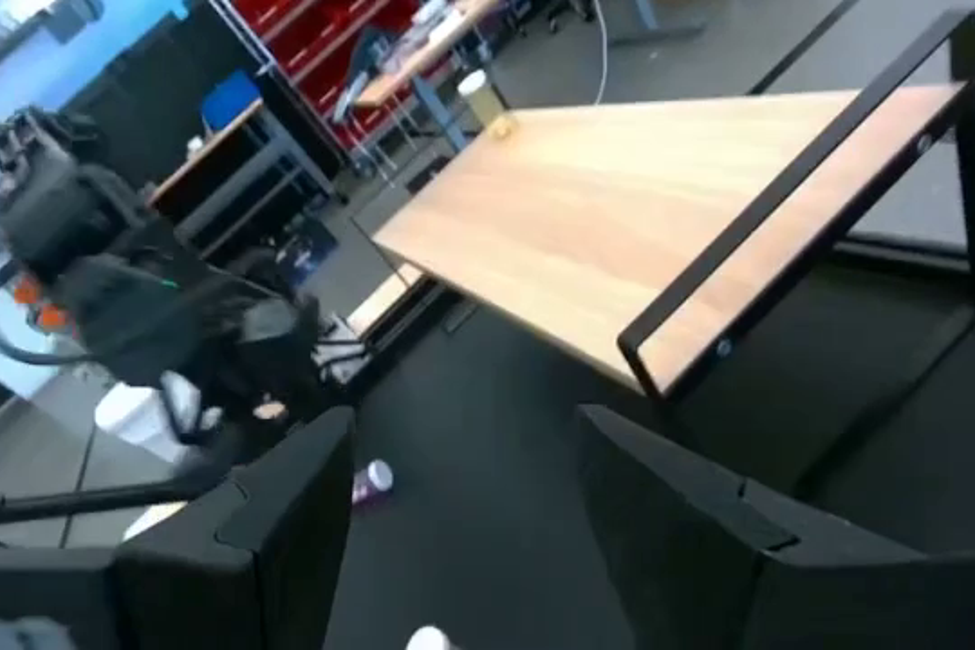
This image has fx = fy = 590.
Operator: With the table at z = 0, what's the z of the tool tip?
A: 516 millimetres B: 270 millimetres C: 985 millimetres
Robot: B
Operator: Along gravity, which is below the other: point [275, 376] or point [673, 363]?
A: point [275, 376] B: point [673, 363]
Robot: B
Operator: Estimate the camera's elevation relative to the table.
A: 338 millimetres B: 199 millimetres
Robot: A
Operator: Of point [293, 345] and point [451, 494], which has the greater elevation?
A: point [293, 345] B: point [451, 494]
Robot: A
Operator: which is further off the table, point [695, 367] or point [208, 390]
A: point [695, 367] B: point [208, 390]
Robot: B
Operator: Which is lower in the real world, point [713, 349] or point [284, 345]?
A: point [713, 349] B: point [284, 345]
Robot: A
